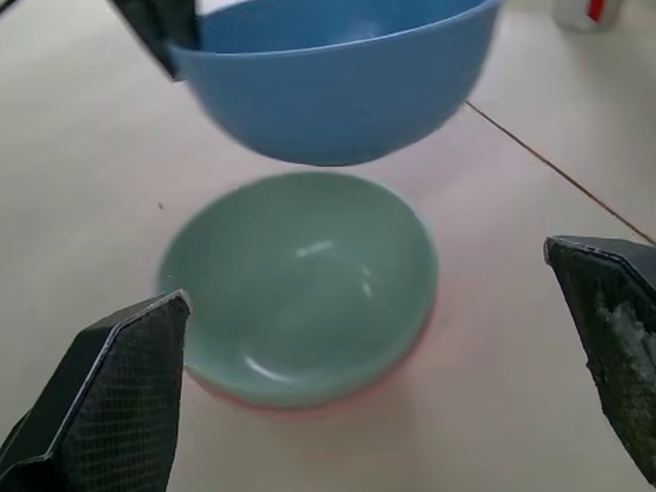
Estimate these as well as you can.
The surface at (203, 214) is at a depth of 28.9 centimeters.
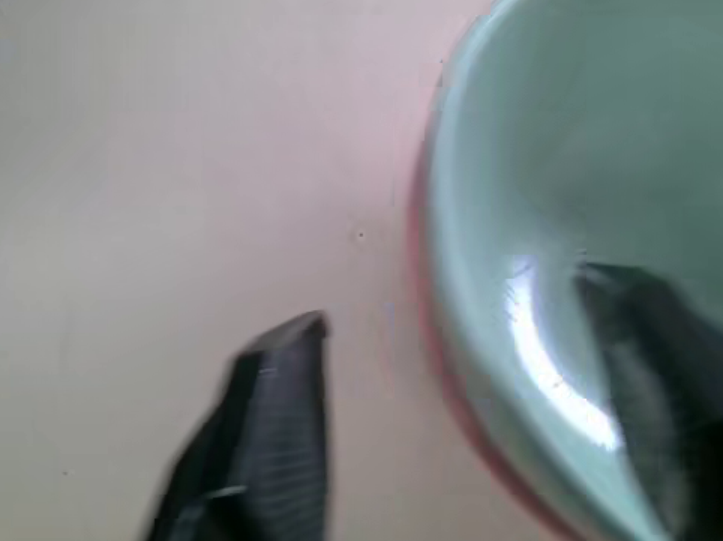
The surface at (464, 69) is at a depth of 10.6 centimeters.
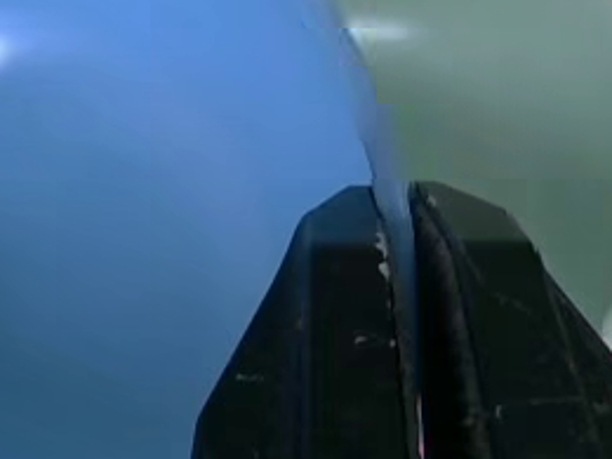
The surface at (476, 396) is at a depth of 6.8 centimeters.
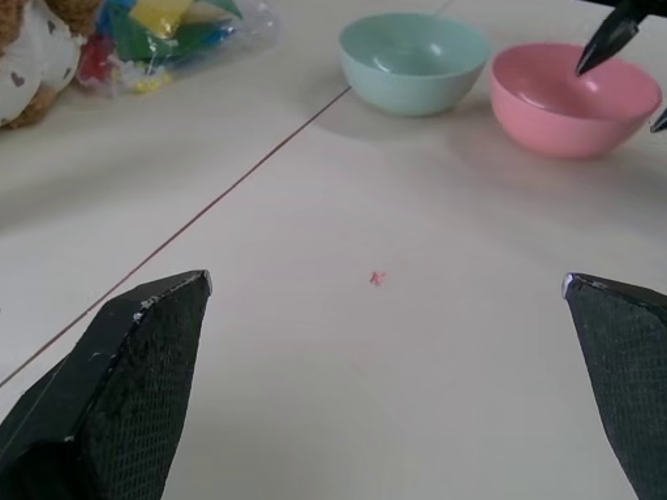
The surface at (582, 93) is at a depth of 42.0 centimeters.
